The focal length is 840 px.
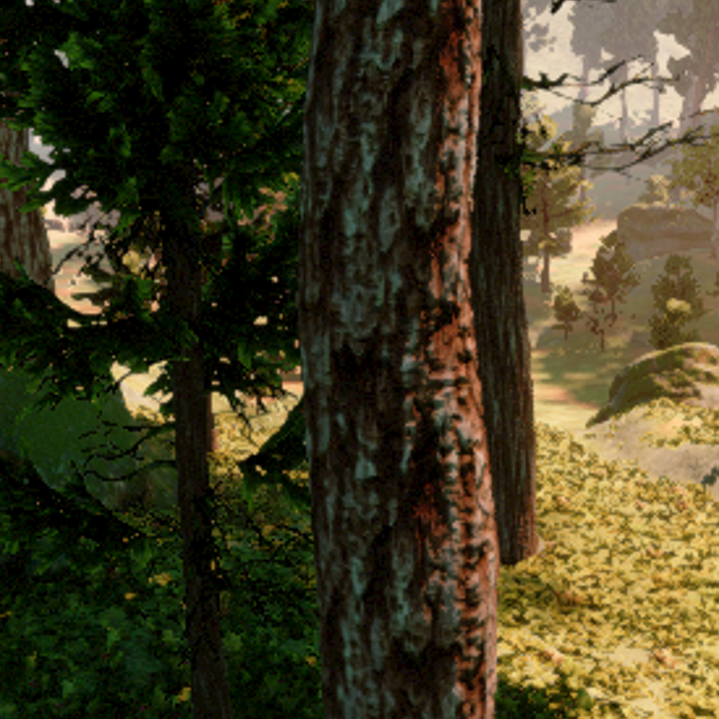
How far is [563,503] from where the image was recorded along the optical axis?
26801 millimetres

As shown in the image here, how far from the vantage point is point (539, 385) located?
50.6 meters

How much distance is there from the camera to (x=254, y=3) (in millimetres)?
6154

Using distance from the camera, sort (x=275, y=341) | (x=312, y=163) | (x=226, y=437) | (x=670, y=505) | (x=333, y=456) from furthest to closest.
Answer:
1. (x=226, y=437)
2. (x=670, y=505)
3. (x=275, y=341)
4. (x=333, y=456)
5. (x=312, y=163)

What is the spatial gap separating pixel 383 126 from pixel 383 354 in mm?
1071

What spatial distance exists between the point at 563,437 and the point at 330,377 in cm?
3310

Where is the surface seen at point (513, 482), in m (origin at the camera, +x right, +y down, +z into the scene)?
(3.74, 2.98, 22.23)

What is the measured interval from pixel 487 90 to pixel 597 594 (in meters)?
11.9

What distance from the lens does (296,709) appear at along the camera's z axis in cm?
1214

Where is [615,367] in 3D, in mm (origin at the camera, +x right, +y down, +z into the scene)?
(14956, 163, 52653)

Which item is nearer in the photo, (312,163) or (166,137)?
(312,163)

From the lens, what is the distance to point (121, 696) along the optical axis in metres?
11.6

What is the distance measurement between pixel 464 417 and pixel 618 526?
71.7 ft

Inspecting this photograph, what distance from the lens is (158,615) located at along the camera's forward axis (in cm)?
1549

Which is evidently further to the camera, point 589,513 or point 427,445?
point 589,513

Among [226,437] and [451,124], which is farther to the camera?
[226,437]

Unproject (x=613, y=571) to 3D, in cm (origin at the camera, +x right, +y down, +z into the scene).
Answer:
(597, 498, 2185)

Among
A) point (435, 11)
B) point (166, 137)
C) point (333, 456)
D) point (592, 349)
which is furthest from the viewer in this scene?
point (592, 349)

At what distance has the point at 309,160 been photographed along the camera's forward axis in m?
4.03

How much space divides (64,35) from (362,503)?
15.9 ft

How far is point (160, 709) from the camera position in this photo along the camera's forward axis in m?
11.3

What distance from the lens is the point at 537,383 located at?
51.1 m

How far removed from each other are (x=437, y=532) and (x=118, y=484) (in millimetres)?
20993
